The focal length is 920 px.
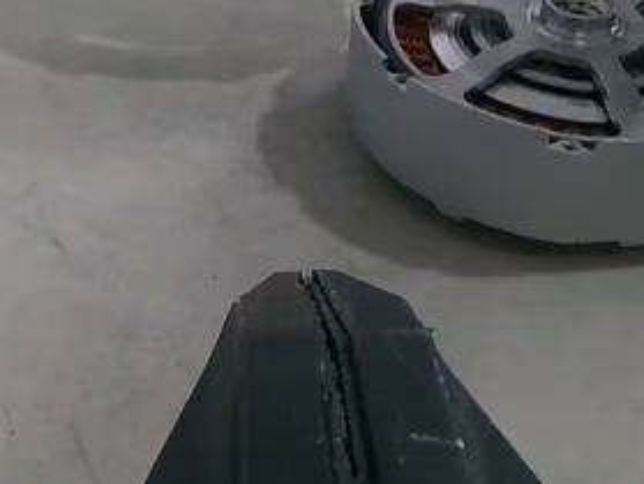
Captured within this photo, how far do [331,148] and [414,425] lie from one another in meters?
0.122

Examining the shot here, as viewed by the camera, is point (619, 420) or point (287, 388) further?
point (619, 420)

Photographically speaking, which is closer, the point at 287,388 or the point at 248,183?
the point at 287,388

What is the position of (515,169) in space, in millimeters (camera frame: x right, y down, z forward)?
(33, -13, 159)

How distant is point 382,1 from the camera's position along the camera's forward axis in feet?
0.611

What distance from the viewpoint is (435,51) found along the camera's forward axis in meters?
0.177

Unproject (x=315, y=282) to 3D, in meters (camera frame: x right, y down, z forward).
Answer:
(-0.001, 0.004, 0.091)

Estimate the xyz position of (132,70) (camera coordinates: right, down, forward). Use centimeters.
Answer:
(-4.3, -3.9, 20.3)

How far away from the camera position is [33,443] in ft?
0.408

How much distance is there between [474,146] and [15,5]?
0.412 feet

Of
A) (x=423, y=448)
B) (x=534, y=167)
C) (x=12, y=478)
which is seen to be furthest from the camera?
(x=534, y=167)

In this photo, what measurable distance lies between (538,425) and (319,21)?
0.127 meters

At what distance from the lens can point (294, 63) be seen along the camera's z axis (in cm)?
21.1

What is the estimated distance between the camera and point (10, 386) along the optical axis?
132 millimetres

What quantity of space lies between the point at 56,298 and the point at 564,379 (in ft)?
0.266

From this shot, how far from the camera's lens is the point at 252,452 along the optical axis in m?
0.066

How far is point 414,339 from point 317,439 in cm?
1.5

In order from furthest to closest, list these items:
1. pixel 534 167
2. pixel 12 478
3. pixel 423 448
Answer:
pixel 534 167 > pixel 12 478 > pixel 423 448

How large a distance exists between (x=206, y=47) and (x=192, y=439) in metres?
0.155

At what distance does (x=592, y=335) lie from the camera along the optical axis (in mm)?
151

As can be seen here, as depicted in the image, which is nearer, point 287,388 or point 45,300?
point 287,388

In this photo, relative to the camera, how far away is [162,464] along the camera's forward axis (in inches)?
2.81

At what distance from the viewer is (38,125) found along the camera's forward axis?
18.3cm
